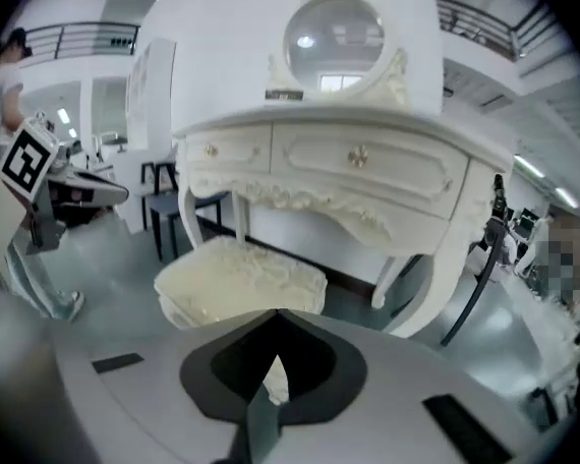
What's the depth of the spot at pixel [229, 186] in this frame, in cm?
38.8 centimetres

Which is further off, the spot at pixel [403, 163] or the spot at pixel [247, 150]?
the spot at pixel [247, 150]

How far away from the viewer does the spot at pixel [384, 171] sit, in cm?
21.5 centimetres

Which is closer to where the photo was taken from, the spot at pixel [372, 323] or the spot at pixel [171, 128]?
the spot at pixel [372, 323]

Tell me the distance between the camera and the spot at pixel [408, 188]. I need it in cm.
20.5 centimetres

